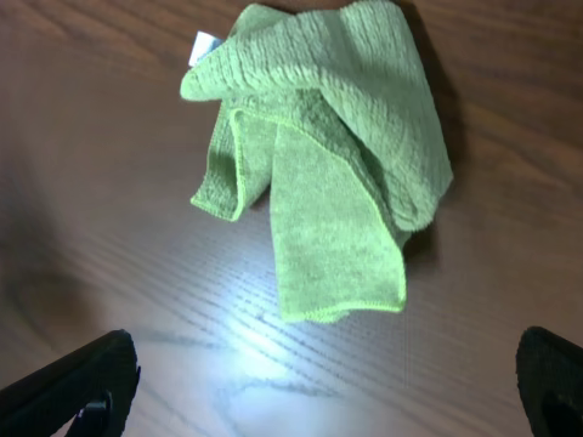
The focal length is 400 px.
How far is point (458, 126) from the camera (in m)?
0.241
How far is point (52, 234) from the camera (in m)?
0.325
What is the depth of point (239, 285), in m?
0.285
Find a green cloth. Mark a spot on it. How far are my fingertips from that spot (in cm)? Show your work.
Where the fingertips would meet: pixel (318, 361), depth: about 9.5 cm
Green cloth: pixel (329, 131), depth: about 20.3 cm
Forward = object depth - fingertip depth = 20.3 - 9.5 = 10.8 cm
Right of the fingertips: about 0.5 cm
Down from the fingertips: about -7.9 cm
Total distance = sqrt(forward^2 + right^2 + down^2) = sqrt(10.8^2 + 0.5^2 + (-7.9)^2) = 13.4 cm
